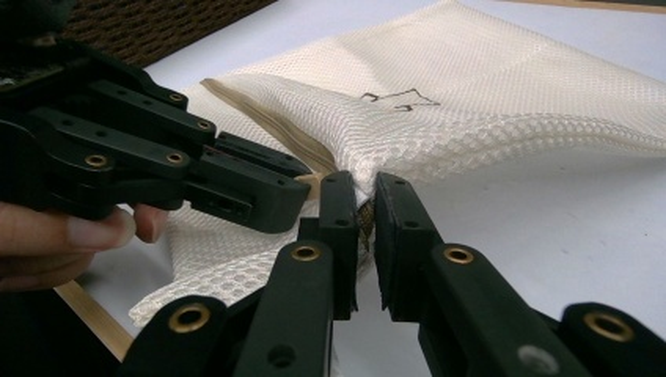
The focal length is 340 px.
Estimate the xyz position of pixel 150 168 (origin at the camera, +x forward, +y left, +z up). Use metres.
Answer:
(0.118, 0.063, 0.007)

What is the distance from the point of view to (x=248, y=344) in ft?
0.162

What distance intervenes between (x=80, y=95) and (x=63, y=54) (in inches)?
0.75

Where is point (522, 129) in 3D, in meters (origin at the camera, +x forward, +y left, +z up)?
(0.144, -0.081, 0.025)

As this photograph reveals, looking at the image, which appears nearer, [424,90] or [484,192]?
[484,192]

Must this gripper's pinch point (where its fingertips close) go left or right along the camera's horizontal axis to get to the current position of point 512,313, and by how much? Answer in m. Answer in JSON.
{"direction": "right", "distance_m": 0.020}

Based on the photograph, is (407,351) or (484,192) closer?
(407,351)

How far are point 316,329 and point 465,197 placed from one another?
17.4 cm

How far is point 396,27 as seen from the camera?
0.374 meters

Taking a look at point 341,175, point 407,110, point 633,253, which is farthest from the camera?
point 407,110

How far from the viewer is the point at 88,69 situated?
0.140m

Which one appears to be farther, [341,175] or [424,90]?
[424,90]

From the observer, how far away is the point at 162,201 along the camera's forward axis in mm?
130

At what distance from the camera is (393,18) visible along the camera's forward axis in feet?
1.347

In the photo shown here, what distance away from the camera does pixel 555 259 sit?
17.2 cm

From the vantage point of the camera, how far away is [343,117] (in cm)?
16.7

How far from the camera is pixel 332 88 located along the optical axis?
0.302 metres

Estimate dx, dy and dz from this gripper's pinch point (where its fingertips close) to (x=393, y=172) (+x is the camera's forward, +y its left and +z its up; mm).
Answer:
(16, -14, 13)

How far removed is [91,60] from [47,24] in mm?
19

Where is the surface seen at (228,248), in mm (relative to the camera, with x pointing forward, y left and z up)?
(185, 56, -33)

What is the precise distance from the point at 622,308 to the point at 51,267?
10.22 inches

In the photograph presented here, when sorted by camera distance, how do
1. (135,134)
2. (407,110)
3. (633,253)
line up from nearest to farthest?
(135,134) < (633,253) < (407,110)

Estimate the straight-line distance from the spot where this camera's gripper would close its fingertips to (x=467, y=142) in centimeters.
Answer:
5.7

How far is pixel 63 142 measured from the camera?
0.353 ft

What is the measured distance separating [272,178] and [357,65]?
23.4 centimetres

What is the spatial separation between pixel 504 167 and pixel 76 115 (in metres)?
0.228

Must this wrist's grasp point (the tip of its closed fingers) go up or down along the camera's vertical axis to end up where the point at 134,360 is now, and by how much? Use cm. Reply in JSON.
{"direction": "down", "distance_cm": 1.8}
